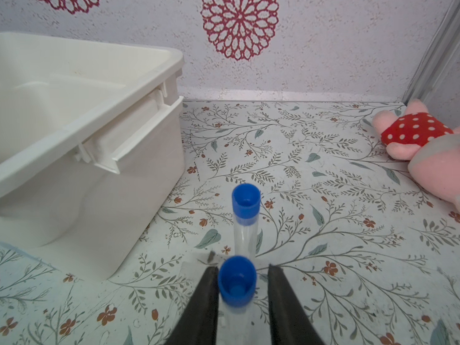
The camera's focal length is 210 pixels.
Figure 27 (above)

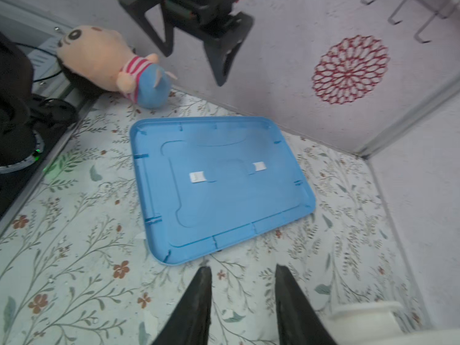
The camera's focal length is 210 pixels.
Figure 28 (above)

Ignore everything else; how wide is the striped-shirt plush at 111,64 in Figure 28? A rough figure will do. 8 cm
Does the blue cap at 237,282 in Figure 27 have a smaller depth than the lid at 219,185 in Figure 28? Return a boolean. true
